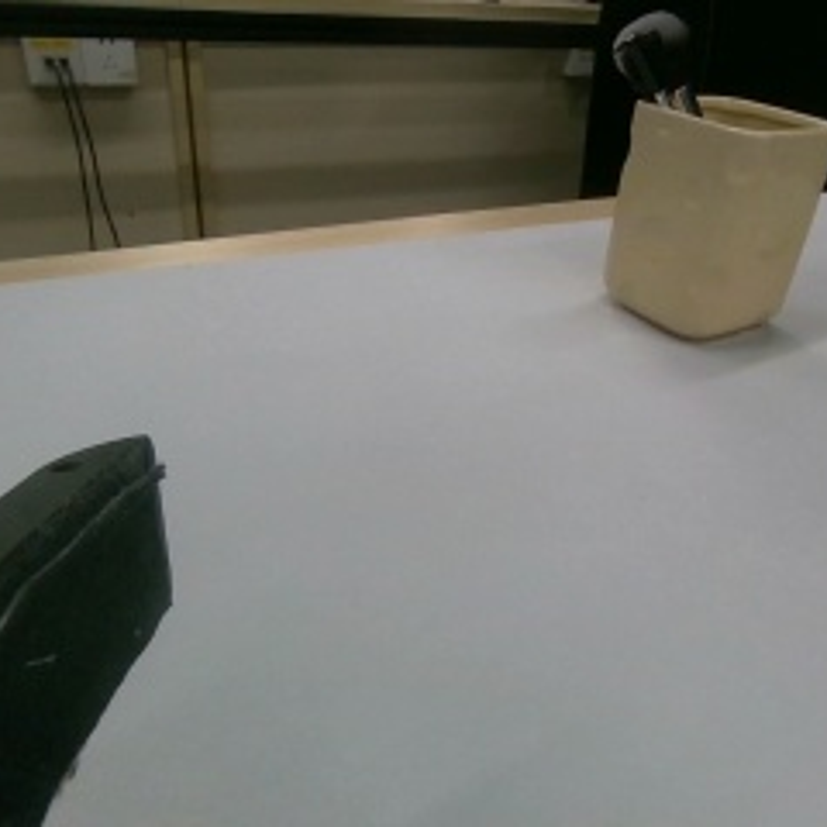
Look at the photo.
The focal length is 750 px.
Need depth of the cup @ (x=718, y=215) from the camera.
353 millimeters
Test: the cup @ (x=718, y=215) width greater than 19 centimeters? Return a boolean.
False
